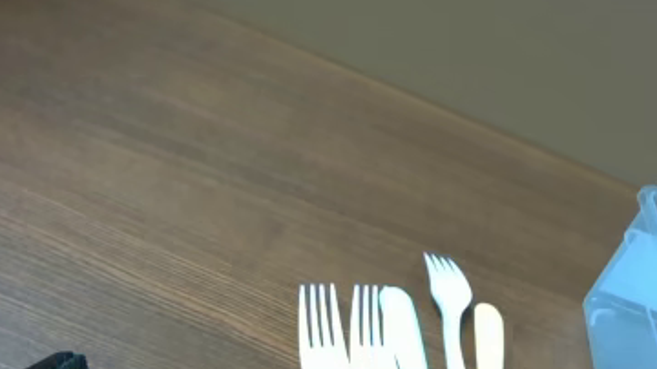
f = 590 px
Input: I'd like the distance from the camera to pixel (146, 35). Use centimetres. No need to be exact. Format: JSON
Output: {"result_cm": 55}
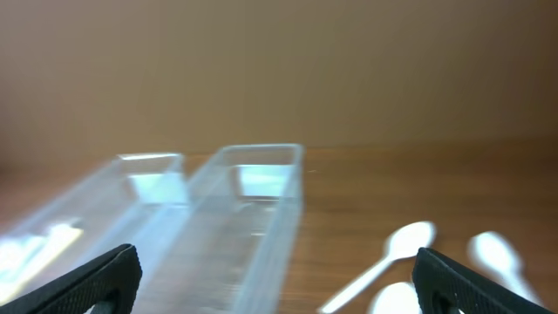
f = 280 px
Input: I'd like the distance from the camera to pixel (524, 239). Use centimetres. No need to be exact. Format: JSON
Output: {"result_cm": 32}
